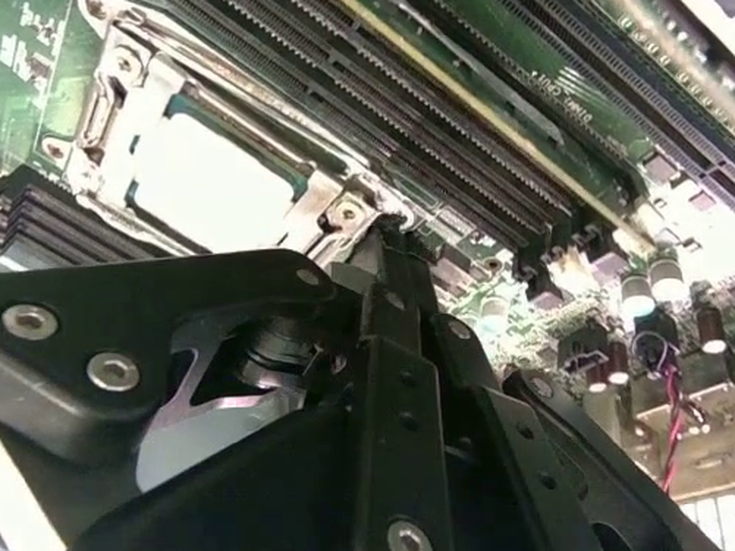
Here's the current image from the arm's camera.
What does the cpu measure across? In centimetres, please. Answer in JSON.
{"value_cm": 4.0}
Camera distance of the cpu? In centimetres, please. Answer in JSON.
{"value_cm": 16.6}
